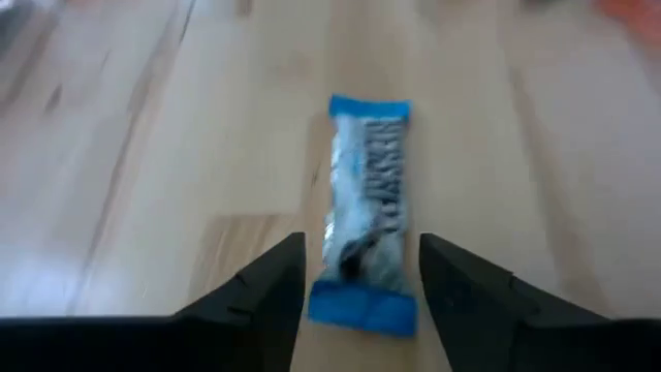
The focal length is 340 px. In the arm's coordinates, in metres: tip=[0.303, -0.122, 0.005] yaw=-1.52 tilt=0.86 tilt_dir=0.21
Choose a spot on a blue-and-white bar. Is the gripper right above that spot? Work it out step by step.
Blue-and-white bar: pixel (368, 202)
Going straight down, the gripper lands at: (364, 247)
Error right in the image ≈ 0.002 m
Error up in the image ≈ 0.017 m
Image right, in the arm's axes = (cos(yaw), sin(yaw)) = (cos(-1.52), sin(-1.52)) = (0.051, -0.999)
Image up, in the arm's axes = (-sin(yaw), cos(yaw)) = (0.999, 0.051)
Move = error right × image right + error up × image up = 0.002 × (0.051, -0.999) + 0.017 × (0.999, 0.051) = (0.017, -0.001) m
New position = tip + move = (0.303, -0.122) + (0.017, -0.001) = (0.320, -0.123) m
Length of the move = √(0.017² + (-0.001)²) = 0.017 m
Lined up (within 0.02 m)? 0.017 < 0.02, so yes
